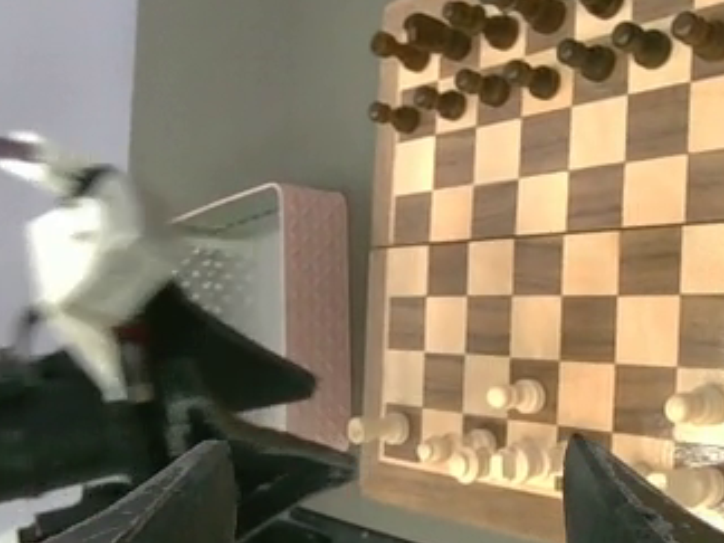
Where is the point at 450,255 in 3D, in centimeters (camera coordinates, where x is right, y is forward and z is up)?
(4.6, 45.8, 0.8)

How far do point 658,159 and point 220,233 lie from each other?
0.398 m

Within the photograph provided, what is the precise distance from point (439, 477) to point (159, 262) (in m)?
0.207

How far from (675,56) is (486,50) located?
11.4 centimetres

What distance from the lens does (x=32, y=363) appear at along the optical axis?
36.3 cm

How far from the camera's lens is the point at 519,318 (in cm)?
41.6

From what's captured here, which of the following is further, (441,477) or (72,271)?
(441,477)

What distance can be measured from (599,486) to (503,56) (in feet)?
1.159

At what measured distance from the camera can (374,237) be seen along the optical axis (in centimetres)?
50.8

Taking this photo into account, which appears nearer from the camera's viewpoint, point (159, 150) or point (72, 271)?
point (72, 271)

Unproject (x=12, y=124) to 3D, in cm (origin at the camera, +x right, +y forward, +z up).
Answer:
(-32.0, 83.7, 13.4)

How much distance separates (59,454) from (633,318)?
24.0 cm

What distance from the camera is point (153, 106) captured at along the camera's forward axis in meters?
0.820

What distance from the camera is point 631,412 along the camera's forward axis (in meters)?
0.363

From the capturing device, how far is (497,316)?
0.428 meters

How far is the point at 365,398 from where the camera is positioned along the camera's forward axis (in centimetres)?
50.3

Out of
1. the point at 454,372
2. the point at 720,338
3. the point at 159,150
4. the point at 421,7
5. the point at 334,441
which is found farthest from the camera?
the point at 159,150

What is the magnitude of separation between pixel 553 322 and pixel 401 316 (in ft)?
0.354

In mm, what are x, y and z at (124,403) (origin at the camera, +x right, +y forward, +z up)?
(-90, 338, -51)

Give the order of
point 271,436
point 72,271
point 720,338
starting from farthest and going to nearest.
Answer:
1. point 271,436
2. point 720,338
3. point 72,271

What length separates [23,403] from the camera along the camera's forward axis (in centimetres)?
34.5

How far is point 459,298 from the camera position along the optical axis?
449mm

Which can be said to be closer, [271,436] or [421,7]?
[271,436]
